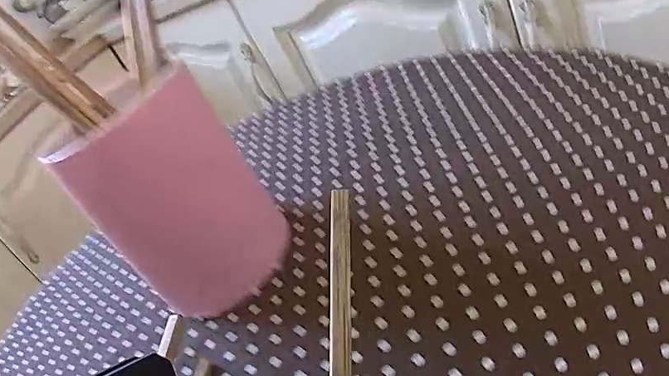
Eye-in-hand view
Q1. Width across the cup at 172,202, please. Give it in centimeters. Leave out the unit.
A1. 7.5

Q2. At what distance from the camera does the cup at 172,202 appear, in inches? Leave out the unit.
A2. 8.3

